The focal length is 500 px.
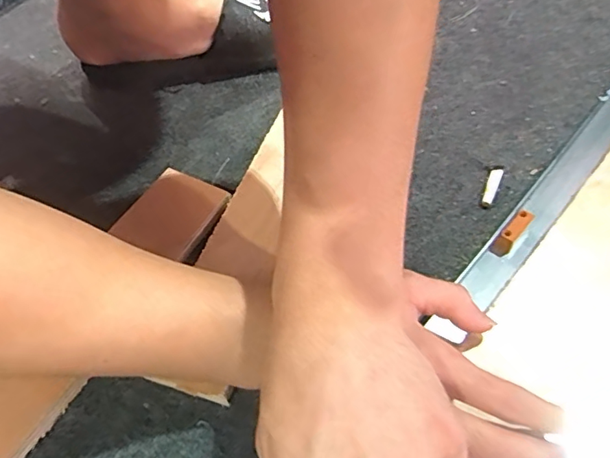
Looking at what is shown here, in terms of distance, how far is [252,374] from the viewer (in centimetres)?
28.4

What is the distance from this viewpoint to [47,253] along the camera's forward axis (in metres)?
0.233

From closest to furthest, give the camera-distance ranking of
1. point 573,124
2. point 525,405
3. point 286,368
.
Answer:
point 286,368
point 525,405
point 573,124

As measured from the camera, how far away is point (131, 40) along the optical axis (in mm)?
469

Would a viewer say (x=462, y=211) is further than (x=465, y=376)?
Yes

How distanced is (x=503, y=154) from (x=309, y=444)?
0.322 m

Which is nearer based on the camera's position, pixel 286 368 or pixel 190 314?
pixel 286 368

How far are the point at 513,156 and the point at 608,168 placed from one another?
7.4cm

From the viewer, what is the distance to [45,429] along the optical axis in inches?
12.87

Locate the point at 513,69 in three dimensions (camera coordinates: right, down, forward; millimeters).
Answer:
(209, -160, 494)

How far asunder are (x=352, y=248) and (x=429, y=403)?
75 mm

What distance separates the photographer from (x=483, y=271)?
366 mm

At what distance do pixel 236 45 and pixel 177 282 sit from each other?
30.5cm

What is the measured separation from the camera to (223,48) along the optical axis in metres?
0.495

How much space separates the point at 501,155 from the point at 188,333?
0.310 metres

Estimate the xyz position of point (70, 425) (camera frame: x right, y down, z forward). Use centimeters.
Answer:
(-14.9, 12.5, 33.0)

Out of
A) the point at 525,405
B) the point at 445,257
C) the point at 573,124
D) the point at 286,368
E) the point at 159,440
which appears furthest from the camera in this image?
the point at 573,124

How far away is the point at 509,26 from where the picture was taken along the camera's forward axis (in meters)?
0.533

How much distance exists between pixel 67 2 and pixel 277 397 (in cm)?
40.8

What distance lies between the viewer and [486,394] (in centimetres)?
25.4

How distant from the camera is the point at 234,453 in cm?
30.9

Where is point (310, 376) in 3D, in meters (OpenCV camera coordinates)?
(0.002, 0.064, 0.218)

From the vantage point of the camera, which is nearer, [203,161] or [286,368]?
[286,368]
